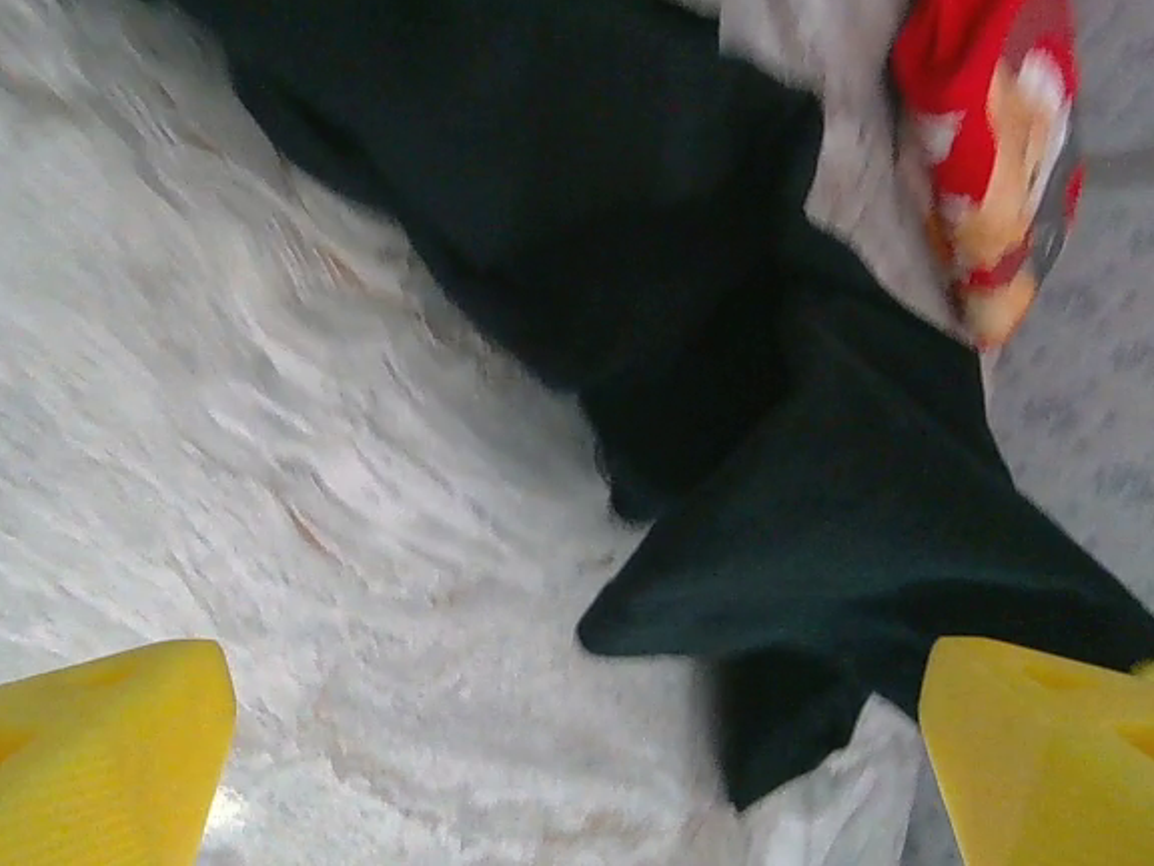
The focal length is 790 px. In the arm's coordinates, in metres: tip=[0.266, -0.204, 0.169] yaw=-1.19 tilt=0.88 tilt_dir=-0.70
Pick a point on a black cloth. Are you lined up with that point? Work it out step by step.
Black cloth: pixel (429, 19)
Going straight down, the gripper lands at: (128, 489)
Offset right in the picture ~ 0.066 m
Offset up in the picture ~ 0.125 m
Picture right, in the arm's axes = (cos(yaw), sin(yaw)) = (cos(-1.19), sin(-1.19)) = (0.372, -0.928)
Picture up, in the arm's axes = (-sin(yaw), cos(yaw)) = (0.928, 0.372)
Move = offset right * picture right + offset up * picture up = 0.066 * (0.372, -0.928) + 0.125 * (0.928, 0.372) = (0.141, -0.015) m
New position = tip + move = (0.266, -0.204) + (0.141, -0.015) = (0.407, -0.219) m
Distance to move = sqrt(0.141**2 + (-0.015)**2) = 0.142 m
Lined up (within 0.02 m)? 0.142 >= 0.02, so no
